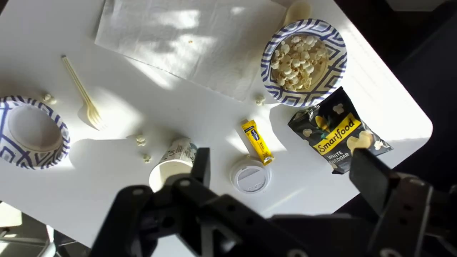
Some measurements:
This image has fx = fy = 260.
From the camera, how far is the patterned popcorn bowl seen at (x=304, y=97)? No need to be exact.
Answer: about 49 centimeters
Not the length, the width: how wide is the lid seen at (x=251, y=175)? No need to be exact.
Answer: about 8 centimeters
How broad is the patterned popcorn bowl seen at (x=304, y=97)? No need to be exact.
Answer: about 15 centimeters
